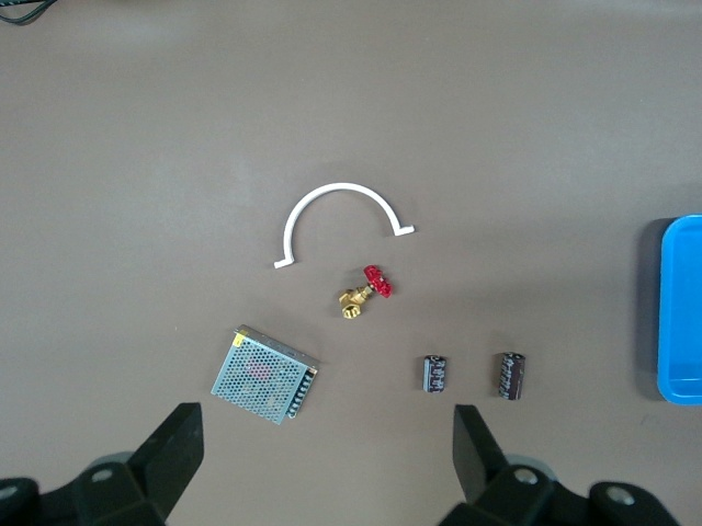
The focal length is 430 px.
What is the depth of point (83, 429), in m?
0.658
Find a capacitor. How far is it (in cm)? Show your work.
Pixel: (436, 373)
Opposite edges: (433, 391), (435, 355)
Span in the image = sqrt((435 - 433)^2 + (391 - 355)^2) = 36 px
Actual span ≈ 5.1 cm
Distance from the camera = focal length * actual span / span in the image = 430 * 5.1 / 36 = 60.9 cm
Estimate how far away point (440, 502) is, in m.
0.652
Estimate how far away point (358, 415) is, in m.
0.639
